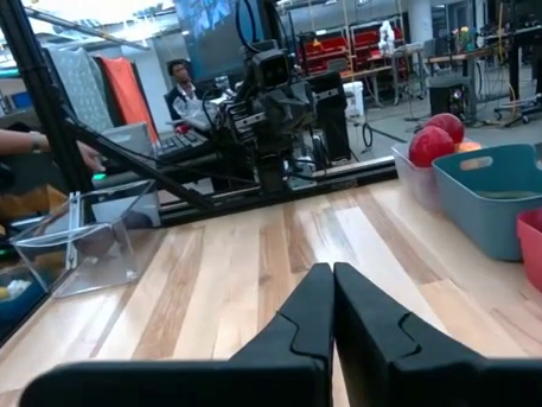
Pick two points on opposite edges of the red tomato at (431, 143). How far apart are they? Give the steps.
Physical size ≈ 6.7 cm
Endpoints: (409, 157), (448, 134)
Size in the image = sqrt((448 - 409)^2 + (157 - 134)^2) = 45 px
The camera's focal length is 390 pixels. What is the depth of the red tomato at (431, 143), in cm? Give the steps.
Distance from the camera = focal length * physical size / size in the image = 390 * 6.7 / 45 = 58.1 cm
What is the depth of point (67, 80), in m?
1.11
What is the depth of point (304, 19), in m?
3.83
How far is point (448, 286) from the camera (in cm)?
39.1
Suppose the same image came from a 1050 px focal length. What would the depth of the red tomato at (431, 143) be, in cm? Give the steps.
Distance from the camera = focal length * physical size / size in the image = 1050 * 6.7 / 45 = 156.3 cm
